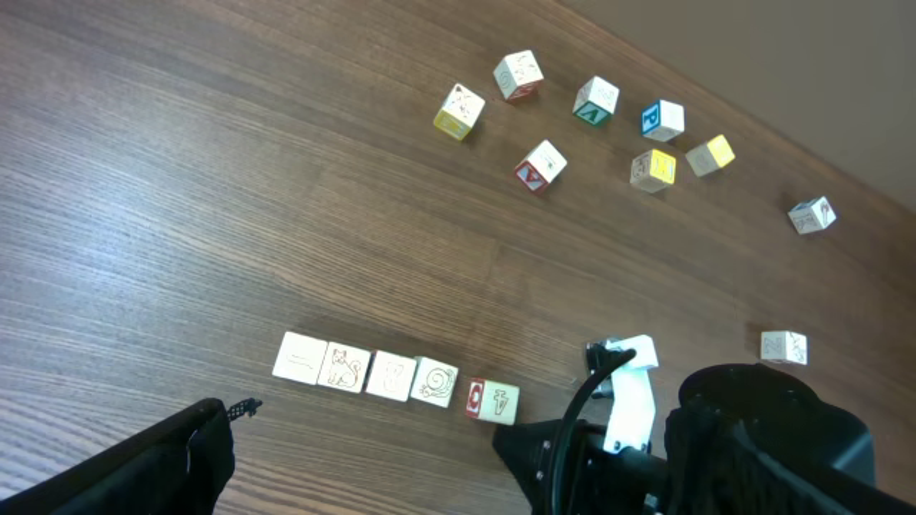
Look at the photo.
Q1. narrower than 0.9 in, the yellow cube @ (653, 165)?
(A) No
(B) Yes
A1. A

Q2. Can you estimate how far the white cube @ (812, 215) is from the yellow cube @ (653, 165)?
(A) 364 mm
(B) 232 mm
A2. B

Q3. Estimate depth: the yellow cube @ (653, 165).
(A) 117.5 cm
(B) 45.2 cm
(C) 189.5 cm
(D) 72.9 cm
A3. B

